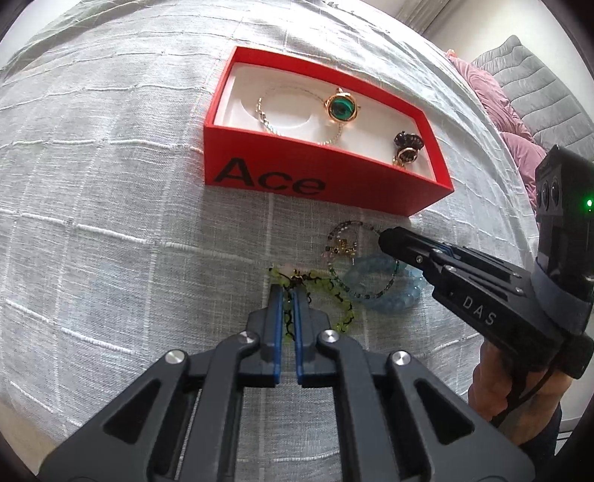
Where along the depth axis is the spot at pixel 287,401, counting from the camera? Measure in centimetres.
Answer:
about 12.1 centimetres
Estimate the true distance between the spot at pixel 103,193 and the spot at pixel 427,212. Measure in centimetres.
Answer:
about 28.2 centimetres
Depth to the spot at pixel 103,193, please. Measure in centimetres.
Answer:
about 11.4 centimetres
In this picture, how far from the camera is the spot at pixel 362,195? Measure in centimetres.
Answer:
about 16.0 centimetres
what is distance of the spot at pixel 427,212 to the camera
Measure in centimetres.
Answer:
about 21.1 centimetres
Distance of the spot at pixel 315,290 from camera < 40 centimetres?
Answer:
yes
